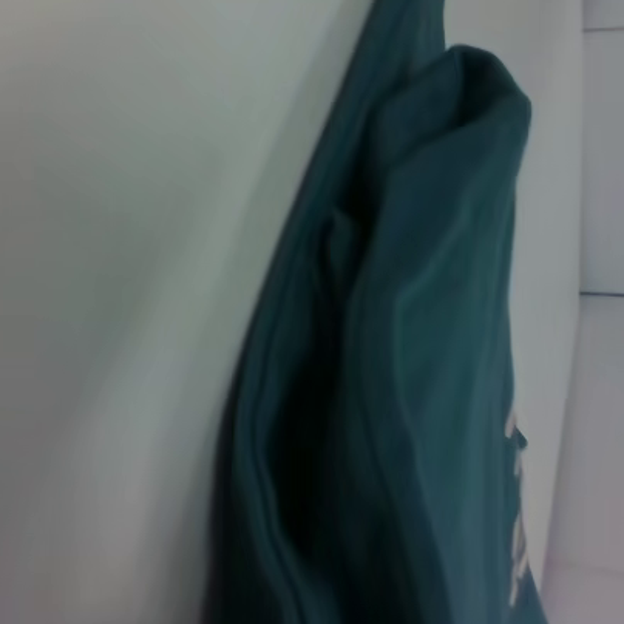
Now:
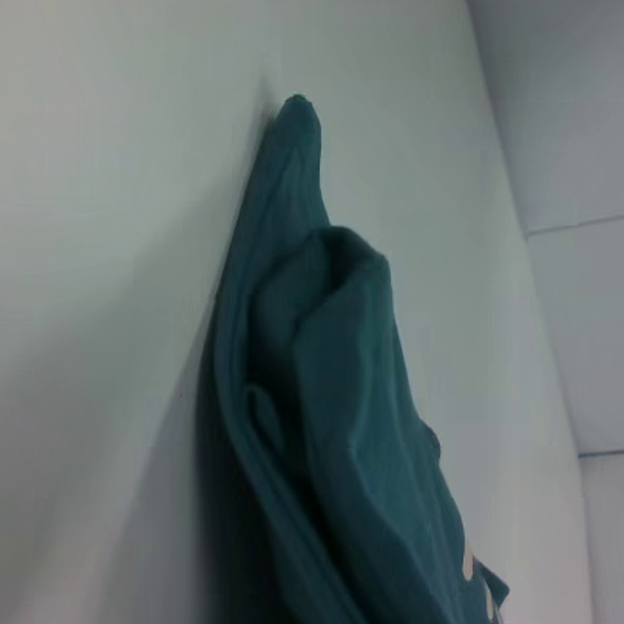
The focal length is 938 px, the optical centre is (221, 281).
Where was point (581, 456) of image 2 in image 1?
[582, 294]
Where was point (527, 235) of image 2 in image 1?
[587, 32]
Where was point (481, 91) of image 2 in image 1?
out of view
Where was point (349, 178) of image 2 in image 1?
out of view
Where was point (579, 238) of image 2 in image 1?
out of view
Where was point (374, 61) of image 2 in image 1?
out of view
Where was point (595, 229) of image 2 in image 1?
out of view
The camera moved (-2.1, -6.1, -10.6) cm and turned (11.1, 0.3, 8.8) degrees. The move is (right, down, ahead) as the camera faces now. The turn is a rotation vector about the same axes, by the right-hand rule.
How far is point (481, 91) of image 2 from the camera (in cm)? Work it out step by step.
Match in image 1: out of view, so can't triangulate
Depth by eye ≈ 94.5 cm
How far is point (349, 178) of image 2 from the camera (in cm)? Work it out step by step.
Match in image 1: out of view, so can't triangulate
Depth by eye ≈ 42.2 cm
